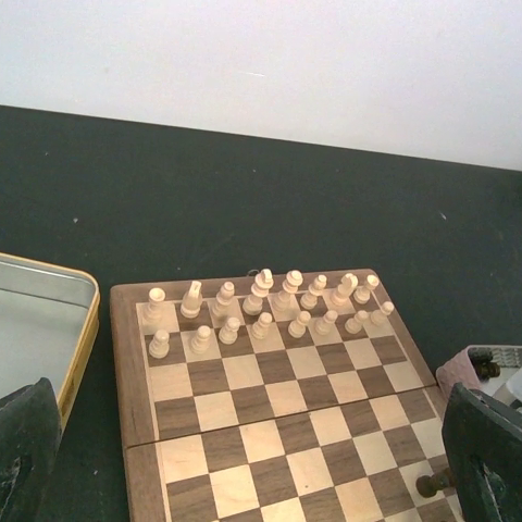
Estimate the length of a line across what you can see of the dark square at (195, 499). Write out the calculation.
Real size ≈ 2.9 cm
Edges: (170, 505), (213, 496)
Size in the image = √((213 − 170)² + (505 − 496)²) = 44 px
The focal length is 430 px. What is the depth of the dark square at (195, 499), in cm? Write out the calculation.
Depth = focal length × real size / size in the image = 430 × 2.9 / 44 = 28.3 cm
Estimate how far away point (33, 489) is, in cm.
8.5
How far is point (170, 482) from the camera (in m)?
0.291
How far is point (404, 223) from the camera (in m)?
0.602
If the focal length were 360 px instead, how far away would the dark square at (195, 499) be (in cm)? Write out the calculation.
Depth = focal length × real size / size in the image = 360 × 2.9 / 44 = 23.7 cm
